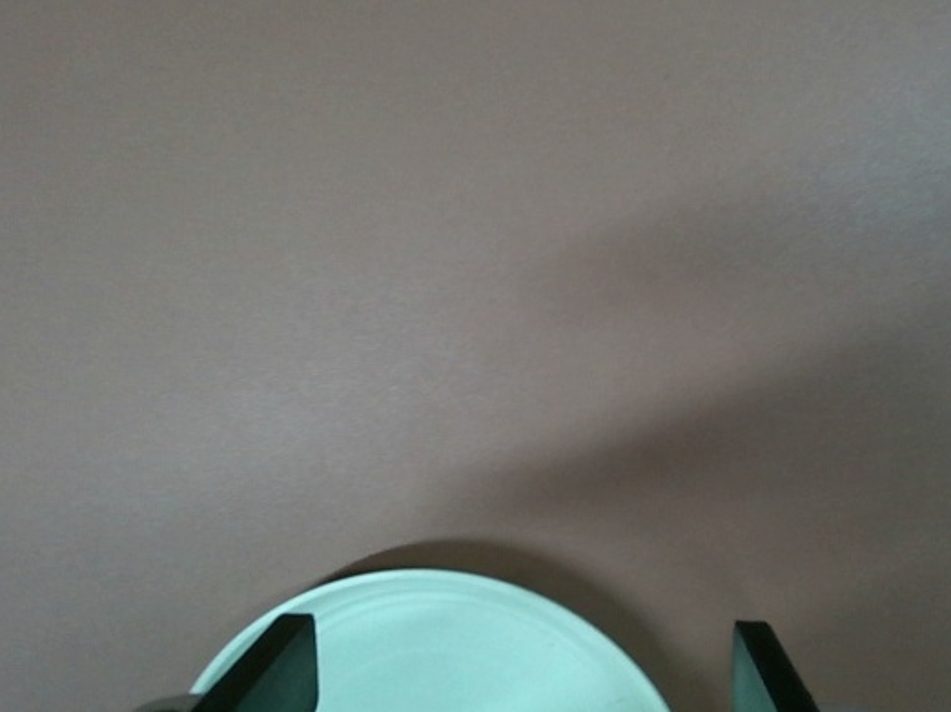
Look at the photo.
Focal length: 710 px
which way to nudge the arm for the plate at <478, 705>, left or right Left.
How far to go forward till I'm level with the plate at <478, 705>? Roughly 10cm.
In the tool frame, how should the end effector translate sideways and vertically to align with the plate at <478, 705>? Left 3cm; down 7cm.
